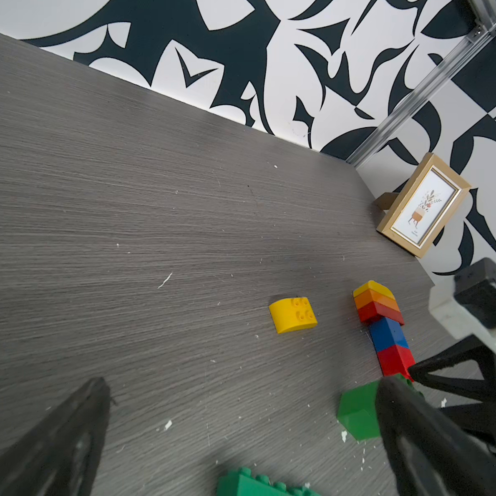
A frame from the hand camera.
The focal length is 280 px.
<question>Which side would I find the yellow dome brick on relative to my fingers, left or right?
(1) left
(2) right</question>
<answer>(2)</answer>
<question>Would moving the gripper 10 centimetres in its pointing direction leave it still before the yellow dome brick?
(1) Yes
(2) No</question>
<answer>(1)</answer>
